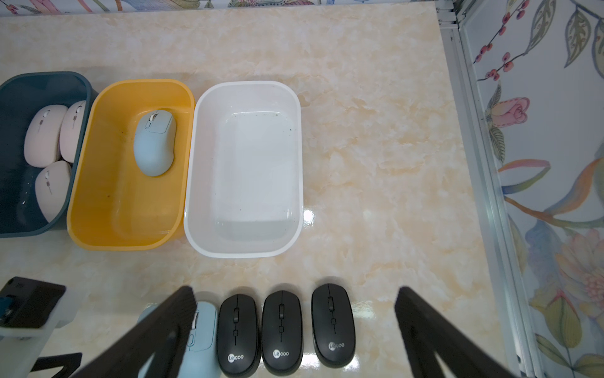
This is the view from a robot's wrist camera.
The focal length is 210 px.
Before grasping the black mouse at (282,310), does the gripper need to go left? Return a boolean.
True
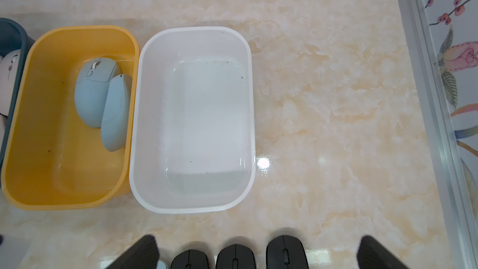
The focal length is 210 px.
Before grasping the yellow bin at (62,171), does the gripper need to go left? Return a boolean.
True
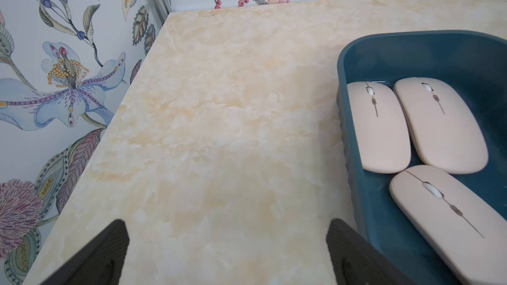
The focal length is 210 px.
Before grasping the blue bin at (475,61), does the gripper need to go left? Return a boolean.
False
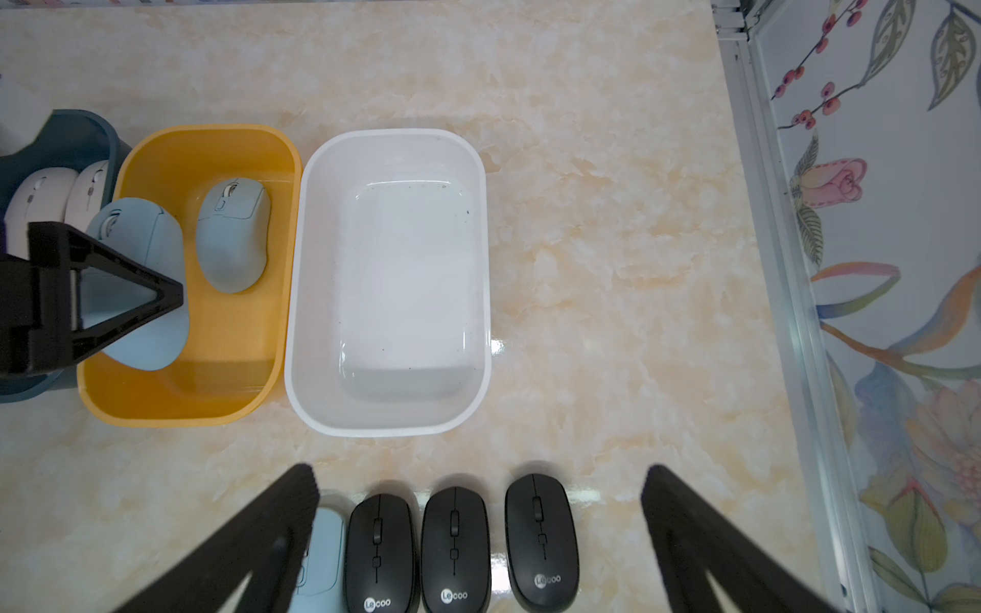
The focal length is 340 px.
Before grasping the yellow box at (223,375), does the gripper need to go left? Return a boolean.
True
